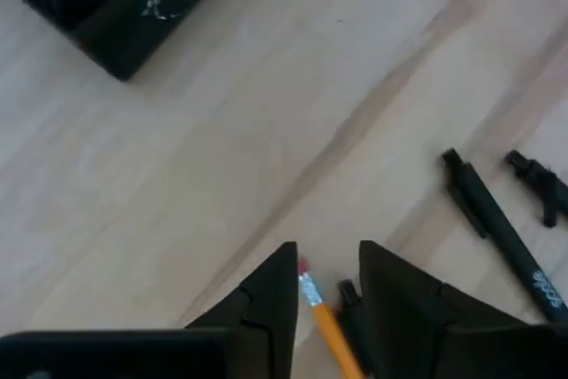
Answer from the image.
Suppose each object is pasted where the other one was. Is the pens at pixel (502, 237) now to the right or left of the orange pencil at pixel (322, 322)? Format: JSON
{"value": "left"}
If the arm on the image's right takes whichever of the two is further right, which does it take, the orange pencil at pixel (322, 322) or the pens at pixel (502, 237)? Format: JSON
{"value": "the pens"}
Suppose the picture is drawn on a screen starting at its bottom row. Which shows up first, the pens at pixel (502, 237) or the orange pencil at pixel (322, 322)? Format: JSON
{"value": "the orange pencil"}
